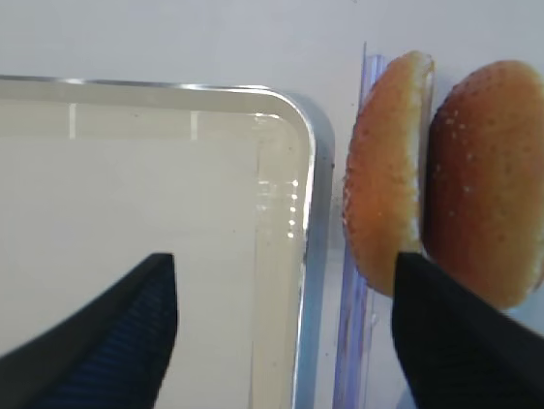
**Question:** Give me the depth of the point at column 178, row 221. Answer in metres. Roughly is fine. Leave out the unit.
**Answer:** 0.27

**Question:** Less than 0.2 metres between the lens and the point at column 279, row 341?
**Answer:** No.

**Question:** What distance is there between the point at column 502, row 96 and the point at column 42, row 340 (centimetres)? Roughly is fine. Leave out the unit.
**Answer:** 15

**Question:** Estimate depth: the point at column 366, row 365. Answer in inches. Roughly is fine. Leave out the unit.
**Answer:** 10

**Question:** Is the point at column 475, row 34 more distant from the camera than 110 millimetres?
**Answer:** Yes.

